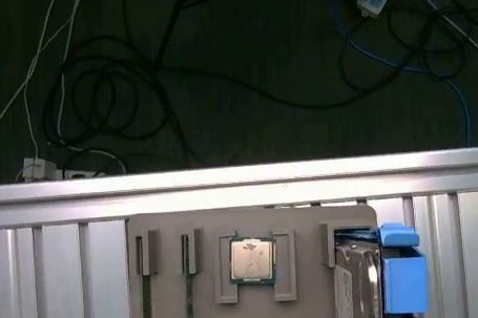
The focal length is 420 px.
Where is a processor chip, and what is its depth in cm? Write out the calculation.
Position in the image: (253, 255)
Opposite edges: (252, 238), (252, 283)
Size in pixels = 283 − 238 = 45 px
Actual size ≈ 3.6 cm
Depth = focal length × actual size ÷ size in pixels = 420 × 3.6 ÷ 45 = 33.6 cm
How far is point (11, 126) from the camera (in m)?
1.20
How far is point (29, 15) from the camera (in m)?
1.22
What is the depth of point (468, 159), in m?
0.36
